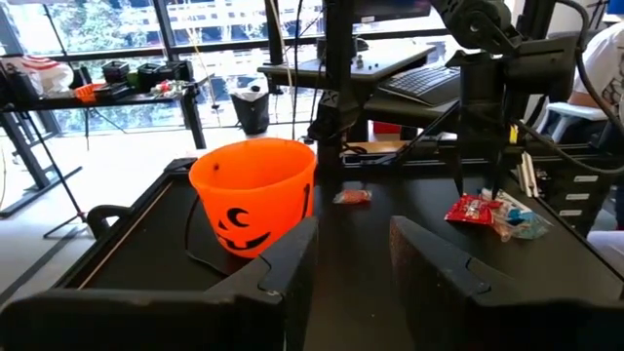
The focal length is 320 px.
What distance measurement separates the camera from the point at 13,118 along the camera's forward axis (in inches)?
89.15

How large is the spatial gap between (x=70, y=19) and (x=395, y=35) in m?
3.222

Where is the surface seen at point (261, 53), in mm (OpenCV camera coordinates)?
(-570, -1345, 3372)

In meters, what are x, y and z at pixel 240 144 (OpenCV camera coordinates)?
(-0.123, -0.056, 0.518)

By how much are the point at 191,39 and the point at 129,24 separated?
0.626 meters

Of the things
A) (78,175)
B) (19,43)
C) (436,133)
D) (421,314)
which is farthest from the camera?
(19,43)

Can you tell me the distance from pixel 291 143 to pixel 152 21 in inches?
138.00

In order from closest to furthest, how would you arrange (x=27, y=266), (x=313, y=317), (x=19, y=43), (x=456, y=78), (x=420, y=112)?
1. (x=313, y=317)
2. (x=420, y=112)
3. (x=456, y=78)
4. (x=27, y=266)
5. (x=19, y=43)

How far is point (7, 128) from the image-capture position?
2246 millimetres

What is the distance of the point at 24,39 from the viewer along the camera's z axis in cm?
309.7

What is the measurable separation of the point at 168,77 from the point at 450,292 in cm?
227.7

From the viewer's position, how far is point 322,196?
61.0cm

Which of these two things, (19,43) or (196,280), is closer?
(196,280)

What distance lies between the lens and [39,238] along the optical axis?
1.952 m

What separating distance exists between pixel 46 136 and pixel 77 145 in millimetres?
477

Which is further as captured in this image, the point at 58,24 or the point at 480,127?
the point at 58,24

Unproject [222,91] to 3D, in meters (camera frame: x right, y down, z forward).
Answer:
(-1.031, -0.978, 3.519)

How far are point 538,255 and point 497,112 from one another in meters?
0.210

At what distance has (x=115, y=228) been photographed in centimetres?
53.5

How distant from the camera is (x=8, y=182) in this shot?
8.599 feet

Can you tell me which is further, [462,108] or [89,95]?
[89,95]

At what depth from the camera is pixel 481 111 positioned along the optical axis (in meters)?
0.431

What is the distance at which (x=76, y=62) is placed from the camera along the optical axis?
3278 millimetres
